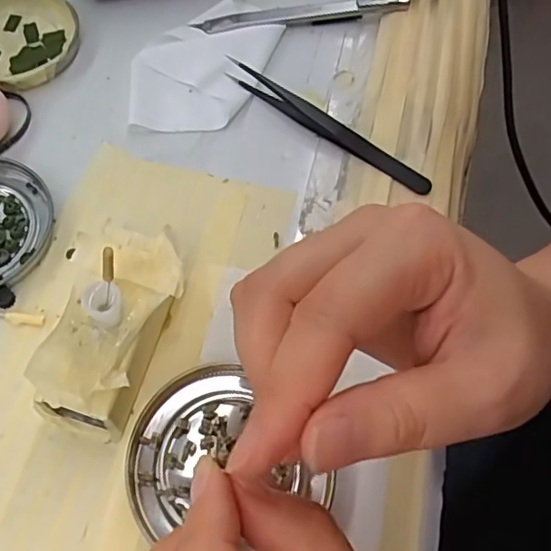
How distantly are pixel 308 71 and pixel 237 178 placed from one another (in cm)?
8.8

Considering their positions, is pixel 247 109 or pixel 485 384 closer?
pixel 485 384

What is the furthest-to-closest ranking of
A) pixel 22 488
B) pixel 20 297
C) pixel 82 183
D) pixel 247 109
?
pixel 247 109 > pixel 82 183 > pixel 20 297 > pixel 22 488

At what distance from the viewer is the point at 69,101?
322 mm

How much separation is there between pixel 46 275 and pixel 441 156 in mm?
212

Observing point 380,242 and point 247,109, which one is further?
point 247,109

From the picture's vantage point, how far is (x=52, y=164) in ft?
0.983

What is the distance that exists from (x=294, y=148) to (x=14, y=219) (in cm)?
14.9

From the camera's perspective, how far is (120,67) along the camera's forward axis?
1.084 feet

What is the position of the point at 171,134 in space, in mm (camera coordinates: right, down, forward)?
(-57, -77, 313)

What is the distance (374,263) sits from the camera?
162 mm

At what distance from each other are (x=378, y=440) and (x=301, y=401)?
0.071 feet

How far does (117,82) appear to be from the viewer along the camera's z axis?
32.7cm

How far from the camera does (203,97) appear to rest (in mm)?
326

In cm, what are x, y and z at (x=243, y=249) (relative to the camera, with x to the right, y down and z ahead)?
(-1.6, -1.3, 28.5)

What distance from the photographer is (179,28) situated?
1.140ft

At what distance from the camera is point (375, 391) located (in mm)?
152

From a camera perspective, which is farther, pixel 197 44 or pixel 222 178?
pixel 197 44

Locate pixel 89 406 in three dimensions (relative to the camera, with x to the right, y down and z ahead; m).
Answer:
(-0.068, 0.048, 0.213)

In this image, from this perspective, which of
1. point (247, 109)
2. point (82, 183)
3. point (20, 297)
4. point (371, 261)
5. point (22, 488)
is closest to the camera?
point (371, 261)

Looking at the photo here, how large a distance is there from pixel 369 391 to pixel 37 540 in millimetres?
151

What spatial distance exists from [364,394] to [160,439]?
12.0 cm

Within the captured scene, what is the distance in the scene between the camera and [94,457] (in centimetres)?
23.6
